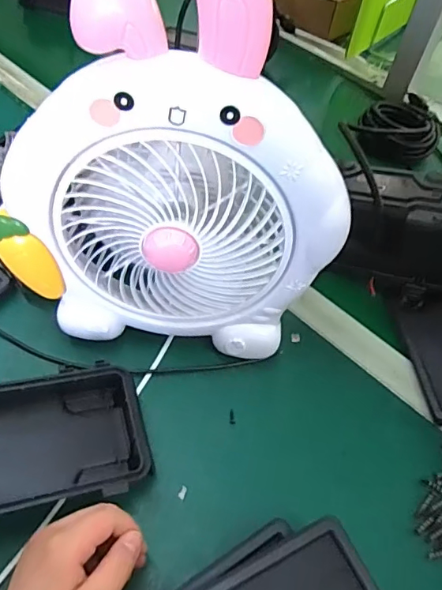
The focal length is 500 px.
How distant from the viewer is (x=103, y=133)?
1.031 feet

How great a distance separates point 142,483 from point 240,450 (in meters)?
0.087

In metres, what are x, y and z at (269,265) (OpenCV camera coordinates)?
(0.039, -0.023, 0.399)

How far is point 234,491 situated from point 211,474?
0.023 m

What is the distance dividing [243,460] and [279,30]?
0.664 metres

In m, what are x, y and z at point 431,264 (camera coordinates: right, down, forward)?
(0.204, -0.029, 0.488)

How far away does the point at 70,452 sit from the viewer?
406 mm

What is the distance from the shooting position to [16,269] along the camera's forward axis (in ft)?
1.334

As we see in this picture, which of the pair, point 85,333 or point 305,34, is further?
point 305,34

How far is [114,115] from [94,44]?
41mm

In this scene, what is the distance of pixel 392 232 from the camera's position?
1.619 feet

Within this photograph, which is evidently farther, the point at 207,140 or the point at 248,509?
the point at 248,509

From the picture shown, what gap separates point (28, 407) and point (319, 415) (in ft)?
0.844

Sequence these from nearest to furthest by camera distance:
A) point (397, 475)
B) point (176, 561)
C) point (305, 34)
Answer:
point (176, 561), point (397, 475), point (305, 34)

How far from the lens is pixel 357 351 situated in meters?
0.499

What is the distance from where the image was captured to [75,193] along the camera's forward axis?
14.07 inches

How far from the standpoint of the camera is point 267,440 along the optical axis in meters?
0.440

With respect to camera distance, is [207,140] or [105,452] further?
[105,452]

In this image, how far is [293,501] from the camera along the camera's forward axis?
415 mm

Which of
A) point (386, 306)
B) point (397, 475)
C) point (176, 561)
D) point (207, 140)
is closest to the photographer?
point (207, 140)

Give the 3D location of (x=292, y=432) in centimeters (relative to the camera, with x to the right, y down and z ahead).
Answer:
(6.4, 12.3, 44.8)

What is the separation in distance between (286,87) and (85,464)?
25.22 inches

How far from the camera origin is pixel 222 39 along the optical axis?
28.2 cm
